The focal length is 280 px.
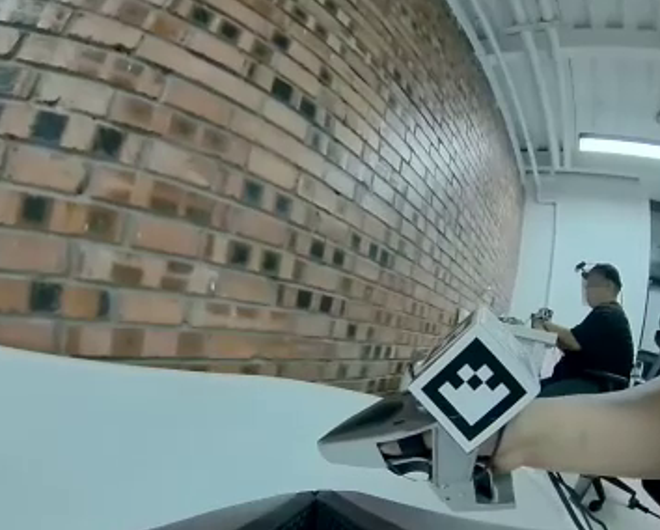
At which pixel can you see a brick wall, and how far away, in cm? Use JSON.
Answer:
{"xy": [109, 144], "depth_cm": 34.3}

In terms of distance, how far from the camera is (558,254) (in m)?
2.66

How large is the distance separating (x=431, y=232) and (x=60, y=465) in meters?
1.22

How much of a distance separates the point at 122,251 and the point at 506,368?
0.47 meters

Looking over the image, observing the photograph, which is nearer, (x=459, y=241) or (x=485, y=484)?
(x=485, y=484)

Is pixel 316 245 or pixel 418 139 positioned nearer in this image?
pixel 316 245

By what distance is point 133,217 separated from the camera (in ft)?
1.22

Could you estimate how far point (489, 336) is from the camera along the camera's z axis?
16.2cm

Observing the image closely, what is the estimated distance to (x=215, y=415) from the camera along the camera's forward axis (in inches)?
15.84

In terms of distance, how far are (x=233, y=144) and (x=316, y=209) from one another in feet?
0.74

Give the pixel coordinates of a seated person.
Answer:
(599, 327)

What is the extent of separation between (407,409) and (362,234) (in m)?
0.60

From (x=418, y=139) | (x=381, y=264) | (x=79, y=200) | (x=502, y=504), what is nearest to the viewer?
(x=502, y=504)

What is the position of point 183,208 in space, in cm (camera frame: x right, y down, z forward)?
(-23.0, -10.0, 42.9)

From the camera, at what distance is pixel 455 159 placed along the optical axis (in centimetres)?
127.4

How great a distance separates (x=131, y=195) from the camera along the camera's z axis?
0.37 meters

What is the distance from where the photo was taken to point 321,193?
2.149 feet

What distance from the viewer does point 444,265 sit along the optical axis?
122.1 cm

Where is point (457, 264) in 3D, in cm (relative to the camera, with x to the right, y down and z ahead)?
(61.6, -2.2, 134.7)
